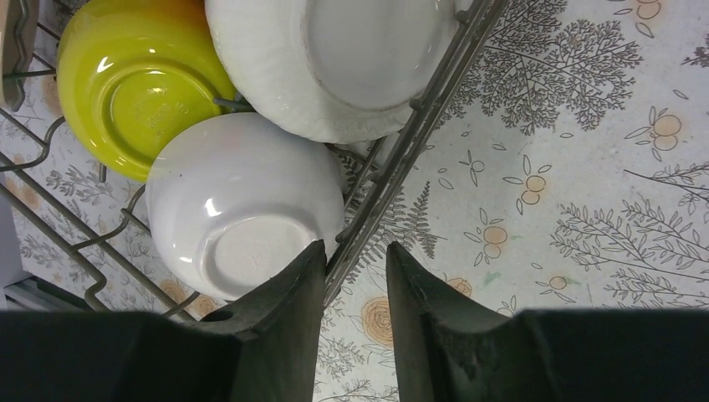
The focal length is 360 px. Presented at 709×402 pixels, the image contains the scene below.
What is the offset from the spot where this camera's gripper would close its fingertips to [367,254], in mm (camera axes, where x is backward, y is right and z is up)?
(-97, 7, -15)

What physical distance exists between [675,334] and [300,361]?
0.067 m

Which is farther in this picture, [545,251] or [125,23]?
[545,251]

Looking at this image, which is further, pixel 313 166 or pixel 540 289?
pixel 540 289

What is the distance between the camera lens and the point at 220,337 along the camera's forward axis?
0.044 meters

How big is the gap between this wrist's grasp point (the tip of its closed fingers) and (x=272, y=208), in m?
0.046

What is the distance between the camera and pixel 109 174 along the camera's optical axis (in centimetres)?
33.5

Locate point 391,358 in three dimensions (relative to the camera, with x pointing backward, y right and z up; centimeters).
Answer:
(-26.0, 2.4, -11.0)

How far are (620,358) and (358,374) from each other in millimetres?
272

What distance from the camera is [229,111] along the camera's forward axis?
0.187m

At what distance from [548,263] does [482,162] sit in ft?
0.222

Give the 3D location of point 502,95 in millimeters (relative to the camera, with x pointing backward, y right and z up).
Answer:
(-191, 76, 58)

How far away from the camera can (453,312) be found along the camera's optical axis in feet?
0.249

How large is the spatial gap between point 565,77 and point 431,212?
3.92 inches

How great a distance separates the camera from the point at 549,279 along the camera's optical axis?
0.670 ft

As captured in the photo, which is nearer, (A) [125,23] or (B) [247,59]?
(B) [247,59]

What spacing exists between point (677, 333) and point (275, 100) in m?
0.146

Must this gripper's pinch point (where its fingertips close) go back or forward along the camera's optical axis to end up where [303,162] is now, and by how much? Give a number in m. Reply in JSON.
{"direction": "forward", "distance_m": 0.027}

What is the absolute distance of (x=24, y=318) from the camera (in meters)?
0.034

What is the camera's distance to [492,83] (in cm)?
19.1

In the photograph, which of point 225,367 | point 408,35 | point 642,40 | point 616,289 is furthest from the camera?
point 616,289

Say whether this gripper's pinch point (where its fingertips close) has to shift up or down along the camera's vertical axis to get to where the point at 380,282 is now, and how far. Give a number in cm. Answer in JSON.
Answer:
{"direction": "down", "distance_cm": 3.5}

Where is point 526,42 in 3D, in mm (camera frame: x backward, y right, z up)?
(-181, 85, 82)

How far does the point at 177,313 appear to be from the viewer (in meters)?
0.324

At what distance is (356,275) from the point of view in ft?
0.835

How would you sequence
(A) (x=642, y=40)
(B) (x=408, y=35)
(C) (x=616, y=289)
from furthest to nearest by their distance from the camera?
(C) (x=616, y=289) → (A) (x=642, y=40) → (B) (x=408, y=35)

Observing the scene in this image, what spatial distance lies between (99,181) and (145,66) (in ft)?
0.765
